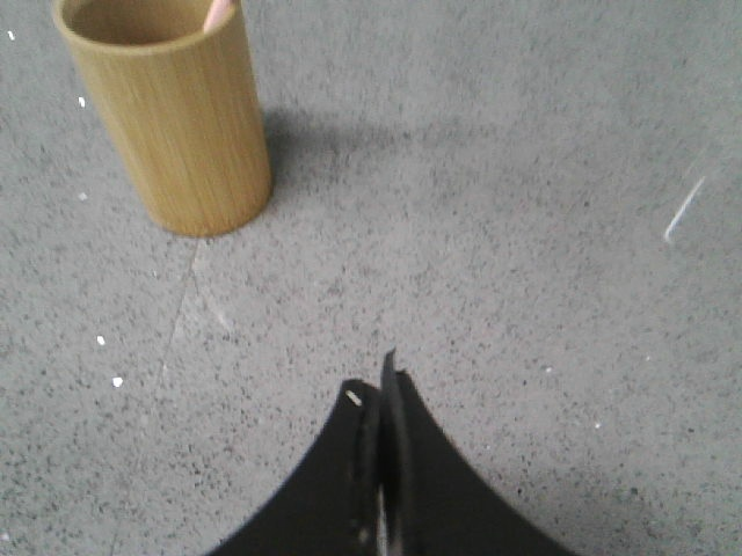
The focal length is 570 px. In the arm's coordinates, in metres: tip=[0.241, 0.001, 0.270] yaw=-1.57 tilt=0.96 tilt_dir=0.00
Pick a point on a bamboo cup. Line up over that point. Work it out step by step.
Bamboo cup: pixel (171, 86)
Where the gripper would land: (385, 548)
Offset right in the picture ≈ -0.090 m
Offset up in the picture ≈ 0.170 m
Picture right, in the arm's axes = (cos(yaw), sin(yaw)) = (cos(-1.57), sin(-1.57)) = (0.001, -1.000)
Picture up, in the arm's axes = (-sin(yaw), cos(yaw)) = (1.000, 0.001)
Move = offset right × picture right + offset up × picture up = -0.090 × (0.001, -1.000) + 0.170 × (1.000, 0.001) = (0.170, 0.090) m
Goal = tip + move = (0.241, 0.001) + (0.170, 0.090) = (0.411, 0.091) m
Distance to move = √(0.170² + 0.090²) = 0.192 m
Lined up before the move (within 0.02 m)? 0.192 ≥ 0.02, so no
